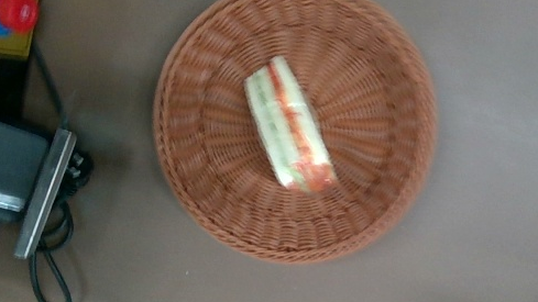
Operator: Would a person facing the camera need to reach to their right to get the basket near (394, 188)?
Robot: no
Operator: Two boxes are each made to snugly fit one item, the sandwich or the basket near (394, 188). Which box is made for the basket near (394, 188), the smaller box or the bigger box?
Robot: the bigger box
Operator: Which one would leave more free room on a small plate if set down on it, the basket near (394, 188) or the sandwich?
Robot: the sandwich
